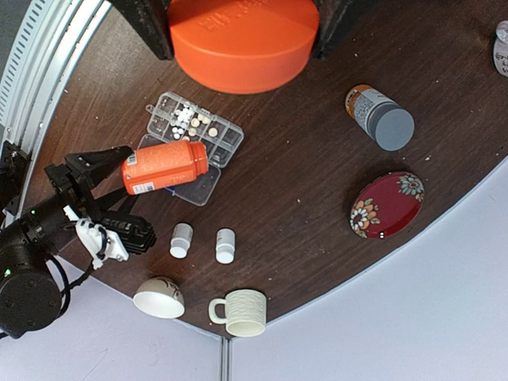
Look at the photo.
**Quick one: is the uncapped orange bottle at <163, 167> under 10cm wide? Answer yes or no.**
Yes.

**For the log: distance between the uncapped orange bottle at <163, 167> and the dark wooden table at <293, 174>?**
I'd say 21.0cm.

